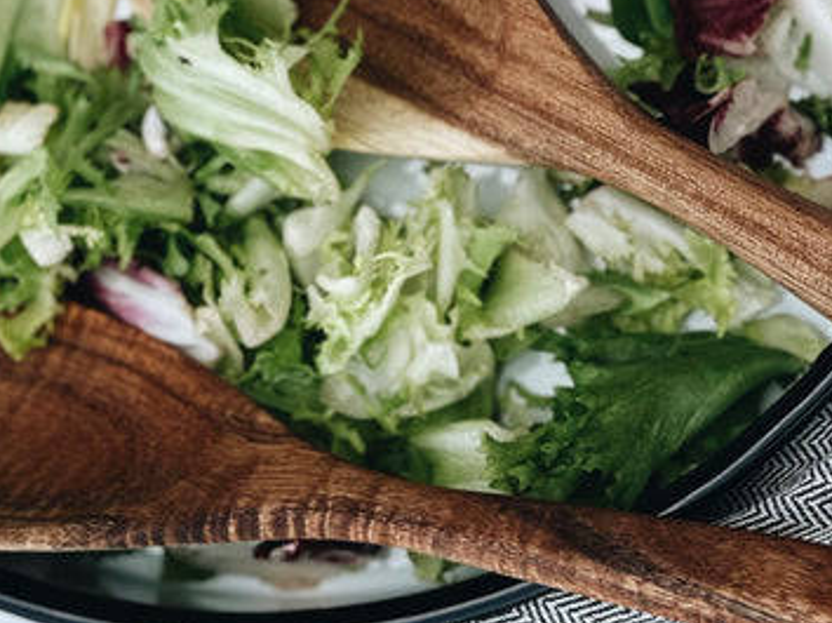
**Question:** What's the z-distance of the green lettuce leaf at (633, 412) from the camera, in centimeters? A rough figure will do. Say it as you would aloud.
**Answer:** Fifty-seven centimetres.

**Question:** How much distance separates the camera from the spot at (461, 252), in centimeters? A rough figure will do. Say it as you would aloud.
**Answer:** Fifty-nine centimetres.

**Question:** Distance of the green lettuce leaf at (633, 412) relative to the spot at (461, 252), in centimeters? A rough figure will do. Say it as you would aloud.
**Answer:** Six centimetres.

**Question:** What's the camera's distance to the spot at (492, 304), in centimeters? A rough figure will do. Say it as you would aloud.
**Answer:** Fifty-nine centimetres.

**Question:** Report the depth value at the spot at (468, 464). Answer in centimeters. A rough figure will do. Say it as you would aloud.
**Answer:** Sixty centimetres.

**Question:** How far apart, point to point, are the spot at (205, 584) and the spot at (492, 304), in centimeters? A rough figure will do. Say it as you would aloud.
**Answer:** Eleven centimetres.

